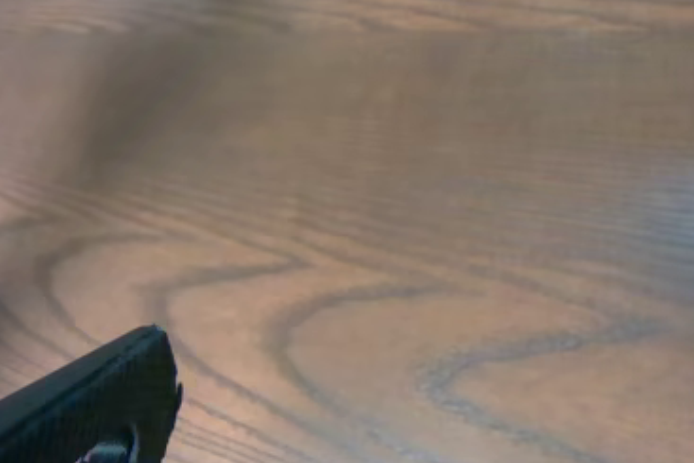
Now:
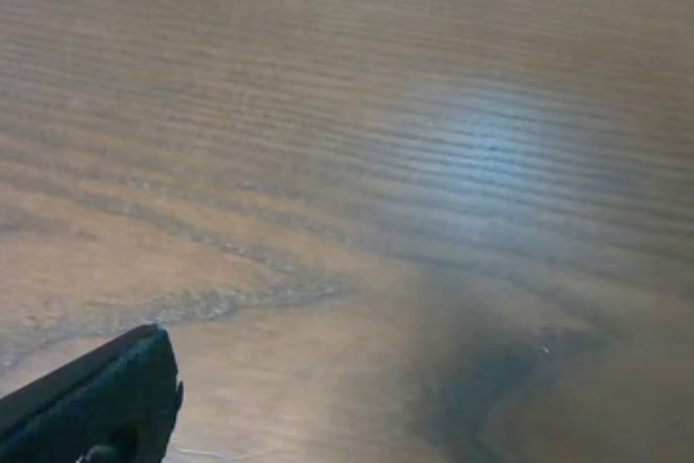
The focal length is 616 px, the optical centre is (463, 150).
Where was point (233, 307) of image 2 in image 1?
[579, 341]
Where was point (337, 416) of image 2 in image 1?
[664, 419]
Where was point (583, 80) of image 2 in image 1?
out of view
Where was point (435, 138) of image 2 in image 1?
out of view
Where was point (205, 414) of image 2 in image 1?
[573, 414]
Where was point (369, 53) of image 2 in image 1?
[647, 148]
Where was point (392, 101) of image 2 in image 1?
[671, 184]
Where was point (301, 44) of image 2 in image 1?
[595, 145]
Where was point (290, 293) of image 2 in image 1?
[617, 332]
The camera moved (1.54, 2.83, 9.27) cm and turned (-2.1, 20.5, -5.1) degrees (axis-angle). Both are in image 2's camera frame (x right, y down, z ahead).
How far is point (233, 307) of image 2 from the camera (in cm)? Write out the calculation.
Same point in image 1: (579, 341)
Lens distortion: small
Without the rotation = (579, 341) rotated by (2.1, -20.5, 5.1) degrees = (340, 316)
Shift in x = 340 - 233 = 107 px
Pixels from centre = 340 - 463 = -123 px
Depth = (focal length * move right - pixels from centre * move ahead) / shift = (616 * 1.54 - (-123) * 9.27) / 107 = (948.64 - (-1140.21)) / 107 = 2088.85 / 107 = 19.5 cm
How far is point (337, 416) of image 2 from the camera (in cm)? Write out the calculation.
Same point in image 1: (664, 419)
Lens distortion: small
Without the rotation = (664, 419) rotated by (2.1, -20.5, 5.1) degrees = (414, 388)
Shift in x = 414 - 337 = 77 px
Pixels from centre = 414 - 463 = -49 px
Depth = (focal length * move right - pixels from centre * move ahead) / shift = (616 * 1.54 - (-49) * 9.27) / 77 = (948.64 - (-454.23)) / 77 = 1402.87 / 77 = 18.2 cm
